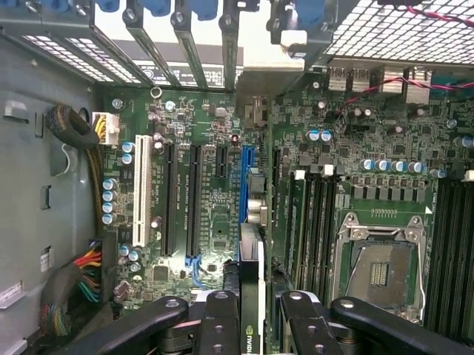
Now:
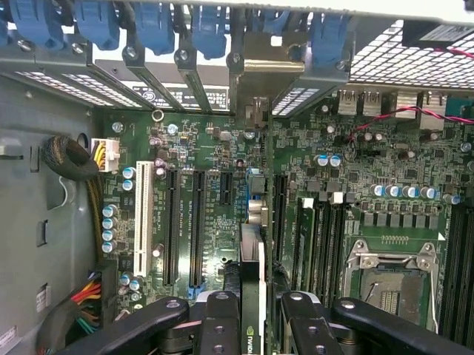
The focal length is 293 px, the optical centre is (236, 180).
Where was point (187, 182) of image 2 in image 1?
[184, 157]
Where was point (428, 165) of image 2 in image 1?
[416, 141]
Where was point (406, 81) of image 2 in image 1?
[391, 55]
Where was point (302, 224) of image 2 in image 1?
[294, 196]
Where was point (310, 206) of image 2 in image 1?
[302, 178]
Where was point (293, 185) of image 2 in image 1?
[286, 159]
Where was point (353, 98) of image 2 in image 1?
[343, 75]
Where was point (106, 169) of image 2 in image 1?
[106, 142]
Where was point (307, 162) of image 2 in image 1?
[300, 137]
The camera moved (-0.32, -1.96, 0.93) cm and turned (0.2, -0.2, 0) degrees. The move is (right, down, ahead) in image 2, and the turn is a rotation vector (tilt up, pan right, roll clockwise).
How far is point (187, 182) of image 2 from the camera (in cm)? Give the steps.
In image 1: (184, 157)
Lens distortion: small
Corrected for the turn = (184, 157) rotated by (-0.2, 0.2, 0) degrees = (185, 158)
Parallax in y = 158 − 182 = -24 px
Pixels from centre = 158 − 180 = -22 px
Depth = (focal length × move down − pixels from centre × move ahead) ÷ parallax = (293 × (-1.96) − (-22) × 0.93) ÷ (-24) = (-574.28 − (-20.46)) ÷ (-24) = -553.82 ÷ (-24) = 23.1 cm
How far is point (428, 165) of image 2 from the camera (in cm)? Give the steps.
In image 1: (416, 141)
Lens distortion: small
Corrected for the turn = (416, 141) rotated by (-0.2, 0.2, 0) degrees = (417, 142)
Parallax in y = 142 − 165 = -23 px
Pixels from centre = 142 − 180 = -38 px
Depth = (focal length × move down − pixels from centre × move ahead) ÷ parallax = (293 × (-1.96) − (-38) × 0.93) ÷ (-23) = (-574.28 − (-35.34)) ÷ (-23) = -538.94 ÷ (-23) = 23.4 cm
